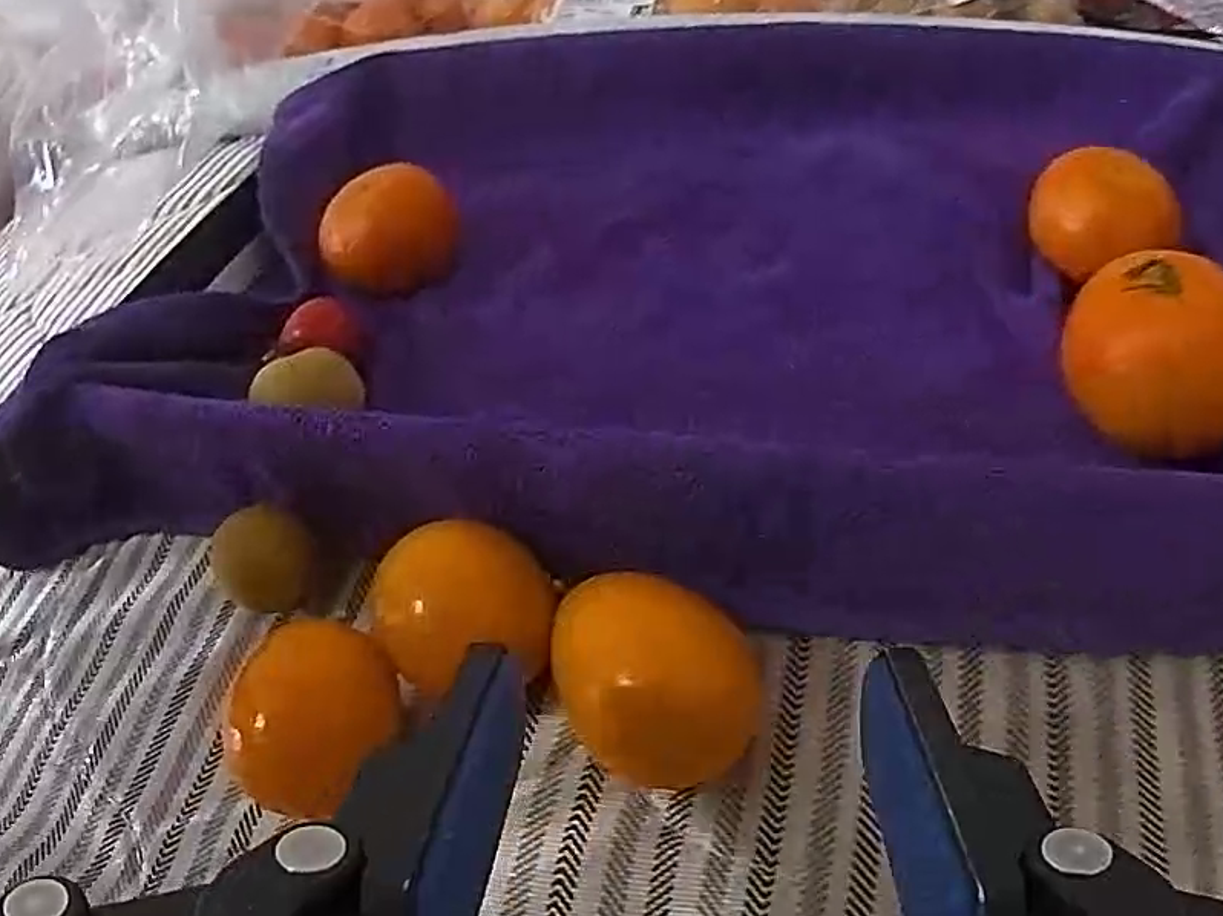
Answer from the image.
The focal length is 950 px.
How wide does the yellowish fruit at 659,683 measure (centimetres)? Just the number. 3.3
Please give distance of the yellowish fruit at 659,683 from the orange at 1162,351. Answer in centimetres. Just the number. 10.9
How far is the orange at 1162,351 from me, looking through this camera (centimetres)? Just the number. 16.0
